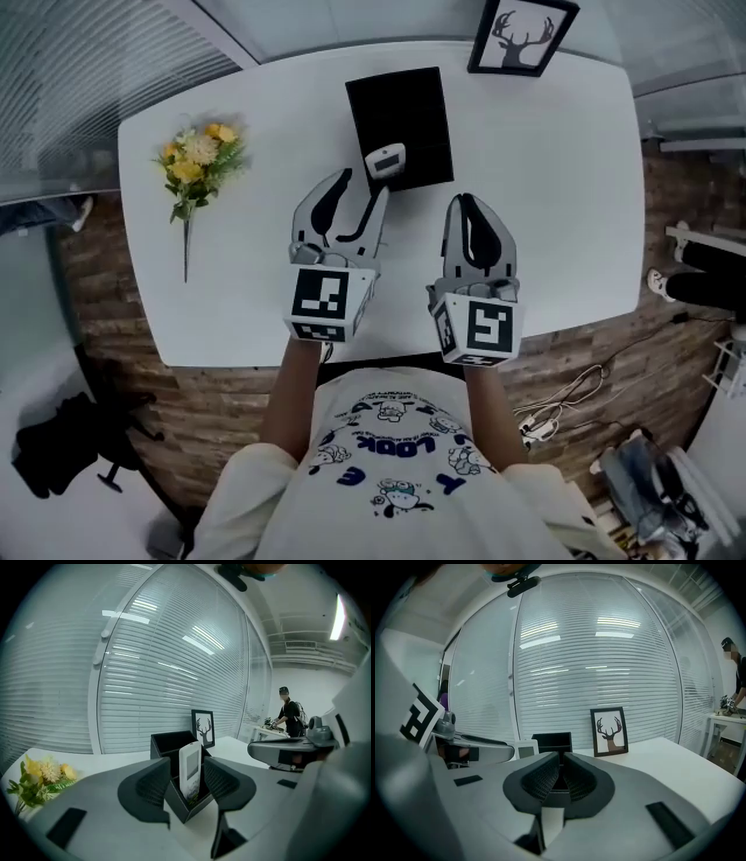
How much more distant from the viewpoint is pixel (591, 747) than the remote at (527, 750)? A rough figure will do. Around 0.24 m.
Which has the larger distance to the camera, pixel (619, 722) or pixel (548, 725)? Pixel (548, 725).
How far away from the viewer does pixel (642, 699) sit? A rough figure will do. Around 0.36 m.
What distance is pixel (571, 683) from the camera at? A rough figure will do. Around 0.42 m.
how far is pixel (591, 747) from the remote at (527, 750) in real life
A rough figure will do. Around 0.35 m.
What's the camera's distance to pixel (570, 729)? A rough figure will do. Around 0.44 m.
